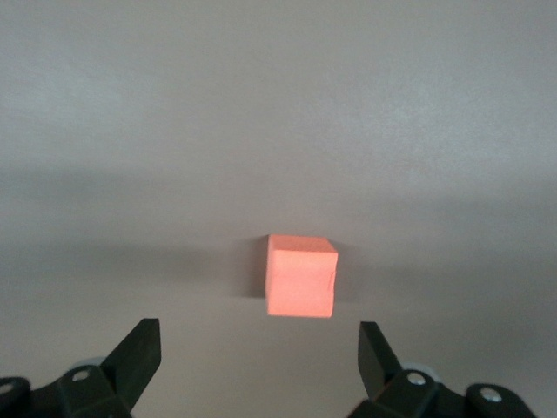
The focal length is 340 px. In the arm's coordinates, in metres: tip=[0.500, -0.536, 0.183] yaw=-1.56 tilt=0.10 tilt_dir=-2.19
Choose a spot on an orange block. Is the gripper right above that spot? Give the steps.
Orange block: at (300, 261)
Spot straight below the gripper: (256, 245)
Error right in the image ≈ 0.038 m
Error up in the image ≈ -0.002 m
Image right, in the arm's axes = (cos(yaw), sin(yaw)) = (cos(-1.56), sin(-1.56)) = (0.011, -1.000)
Image up, in the arm's axes = (-sin(yaw), cos(yaw)) = (1.000, 0.011)
Move = error right · image right + error up · image up = 0.038 · (0.011, -1.000) + (-0.002) · (1.000, 0.011) = (-0.002, -0.038) m
Goal = tip + move = (0.500, -0.536) + (-0.002, -0.038) = (0.498, -0.574) m
Distance to move = √((-0.002)² + (-0.038)²) = 0.038 m
Lined up (within 0.02 m)? 0.038 ≥ 0.02, so no
